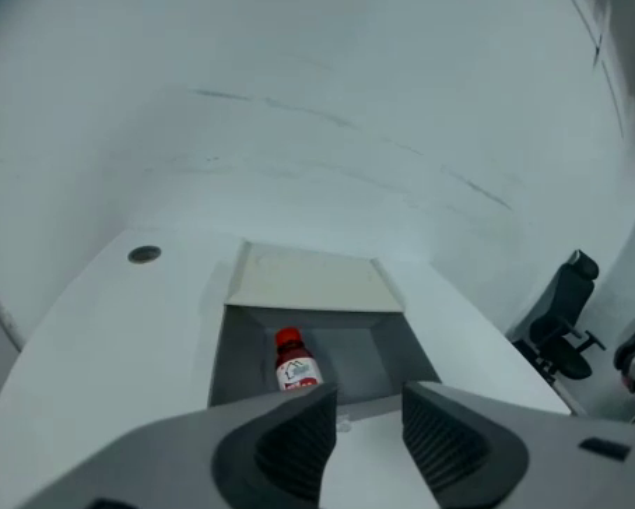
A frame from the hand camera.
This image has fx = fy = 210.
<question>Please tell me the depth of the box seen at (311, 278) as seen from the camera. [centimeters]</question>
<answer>~28.1 cm.</answer>
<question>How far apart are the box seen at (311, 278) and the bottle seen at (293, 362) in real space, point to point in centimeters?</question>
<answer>~11.4 cm.</answer>
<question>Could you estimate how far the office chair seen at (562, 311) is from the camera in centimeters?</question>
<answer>~84.5 cm.</answer>
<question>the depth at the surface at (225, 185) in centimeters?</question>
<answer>~43.9 cm.</answer>
